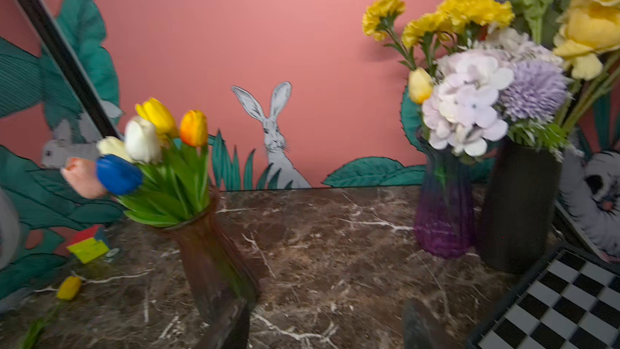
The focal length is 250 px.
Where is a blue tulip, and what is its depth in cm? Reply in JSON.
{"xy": [119, 174], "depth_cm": 25.6}
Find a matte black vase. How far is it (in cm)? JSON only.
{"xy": [518, 207], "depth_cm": 36.4}
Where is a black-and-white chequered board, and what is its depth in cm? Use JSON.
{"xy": [580, 328], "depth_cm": 30.7}
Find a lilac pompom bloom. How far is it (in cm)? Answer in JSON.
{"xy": [536, 94], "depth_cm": 25.1}
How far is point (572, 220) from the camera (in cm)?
53.5
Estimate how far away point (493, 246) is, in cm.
41.2
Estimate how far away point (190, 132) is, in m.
0.314
